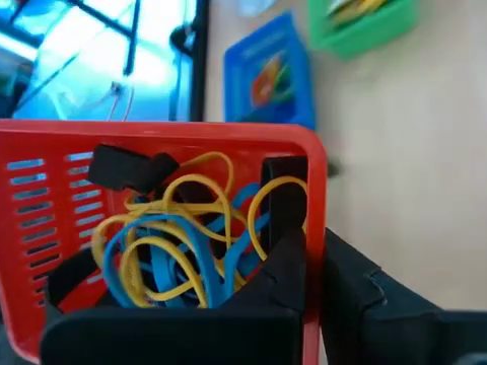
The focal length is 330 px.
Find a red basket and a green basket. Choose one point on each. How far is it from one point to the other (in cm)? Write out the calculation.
Red basket: pixel (41, 207), depth ~ 16.3 cm
Green basket: pixel (349, 40), depth ~ 35.9 cm
Offset in the image plane ~ 26.2 cm
Depth offset = 35.9 - 16.3 = 19.6 cm
Straight-line distance = sqrt(offset in the image plane**2 + depth offset**2) = sqrt(26.2**2 + 19.6**2) = 32.7 cm
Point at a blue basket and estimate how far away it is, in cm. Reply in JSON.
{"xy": [272, 41], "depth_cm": 43.3}
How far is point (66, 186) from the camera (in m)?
0.17
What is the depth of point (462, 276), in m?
0.28
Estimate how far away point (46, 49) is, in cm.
382.2
